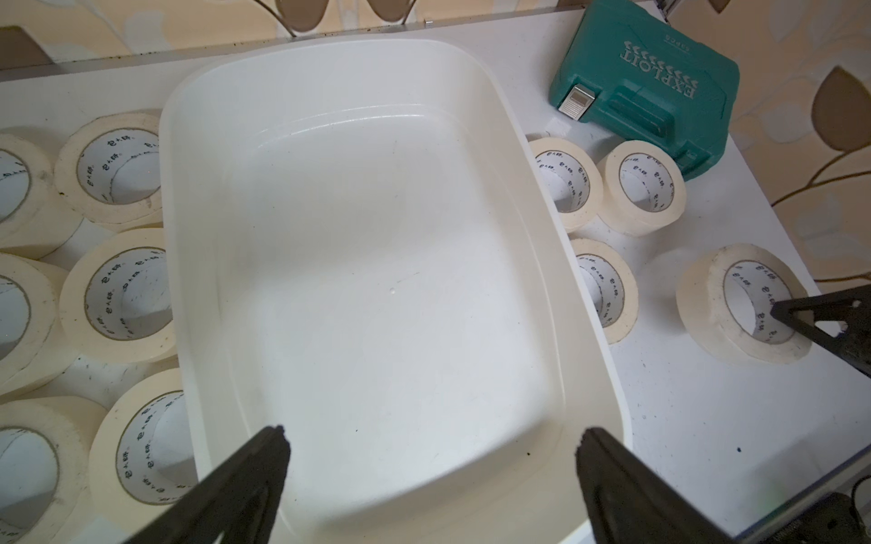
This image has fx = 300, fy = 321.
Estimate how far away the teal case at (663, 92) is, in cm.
39.8
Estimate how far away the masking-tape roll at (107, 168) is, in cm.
30.5
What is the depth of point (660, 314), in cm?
38.6
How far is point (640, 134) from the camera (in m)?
0.418
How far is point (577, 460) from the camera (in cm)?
9.8
